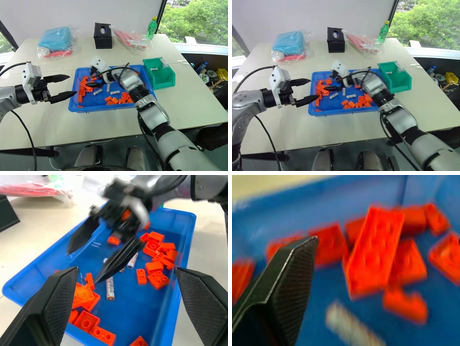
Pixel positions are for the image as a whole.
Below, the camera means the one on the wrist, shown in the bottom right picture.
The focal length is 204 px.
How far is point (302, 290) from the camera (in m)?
0.077
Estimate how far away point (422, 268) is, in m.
0.160
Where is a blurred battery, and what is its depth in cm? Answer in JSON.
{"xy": [351, 329], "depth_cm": 14.9}
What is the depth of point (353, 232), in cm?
17.6
